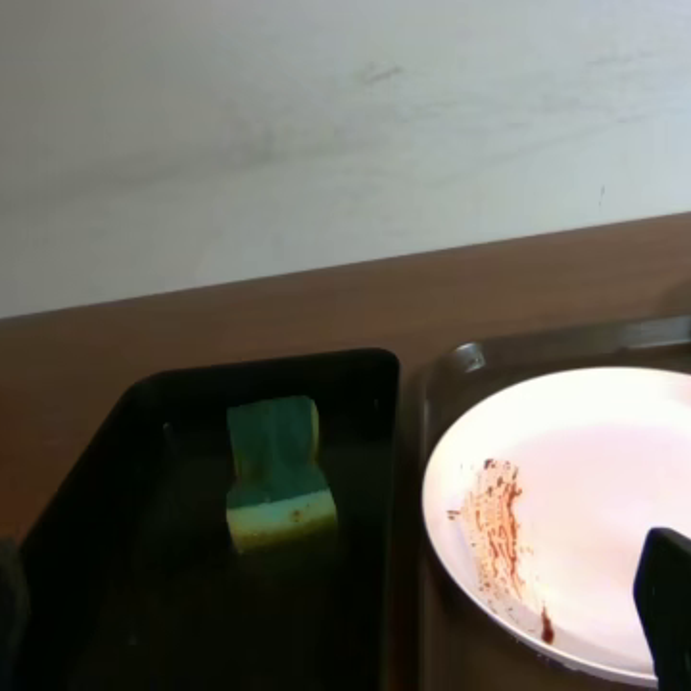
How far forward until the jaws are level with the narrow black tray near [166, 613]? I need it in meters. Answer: Around 0.142 meters forward.
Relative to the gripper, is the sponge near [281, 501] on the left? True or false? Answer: True
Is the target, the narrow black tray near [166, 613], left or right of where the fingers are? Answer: My answer: left.
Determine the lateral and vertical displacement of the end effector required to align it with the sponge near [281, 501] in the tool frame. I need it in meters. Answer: It's 0.027 meters left and 0.136 meters down.
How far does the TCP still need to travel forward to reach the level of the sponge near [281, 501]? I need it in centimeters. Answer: 17.6 centimeters from the fingertips.
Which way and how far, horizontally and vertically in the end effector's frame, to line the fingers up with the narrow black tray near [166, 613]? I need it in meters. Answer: Go 0.082 meters left and 0.176 meters down.
